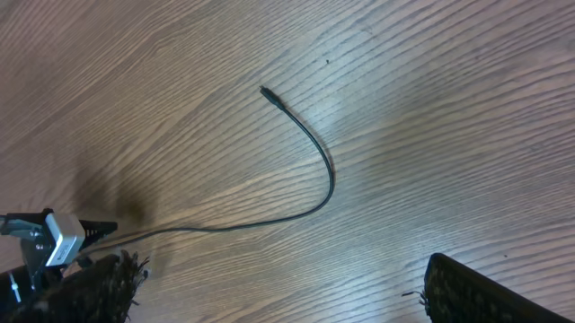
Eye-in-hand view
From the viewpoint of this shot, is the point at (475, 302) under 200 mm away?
Yes
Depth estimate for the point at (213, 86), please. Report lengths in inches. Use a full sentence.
Looking through the camera, the point at (213, 86) is about 14.3 in away.
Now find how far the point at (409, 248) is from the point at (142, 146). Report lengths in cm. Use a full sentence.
The direct distance between the point at (142, 146) and the point at (409, 248) works out to 37.4 cm.
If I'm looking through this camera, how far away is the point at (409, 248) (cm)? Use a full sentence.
The camera is separated from the point at (409, 248) by 33.9 cm.
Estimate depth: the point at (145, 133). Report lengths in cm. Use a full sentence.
Looking through the camera, the point at (145, 133) is about 40.3 cm away.
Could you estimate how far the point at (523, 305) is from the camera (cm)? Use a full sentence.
Relative to the camera, the point at (523, 305) sits at a depth of 6.3 cm.
